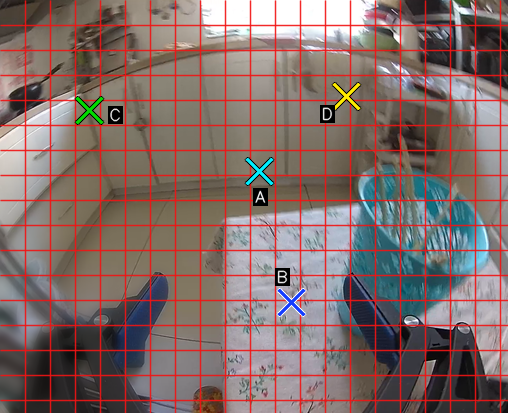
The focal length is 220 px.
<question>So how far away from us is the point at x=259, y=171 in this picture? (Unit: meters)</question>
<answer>1.146 m.</answer>
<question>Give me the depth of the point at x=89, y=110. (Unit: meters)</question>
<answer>0.878 m.</answer>
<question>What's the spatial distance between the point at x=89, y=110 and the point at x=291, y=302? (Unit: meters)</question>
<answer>1.332 m.</answer>
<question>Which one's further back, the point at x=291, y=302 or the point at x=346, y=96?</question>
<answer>The point at x=346, y=96.</answer>
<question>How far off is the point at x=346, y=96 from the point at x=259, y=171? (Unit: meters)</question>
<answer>0.595 m.</answer>
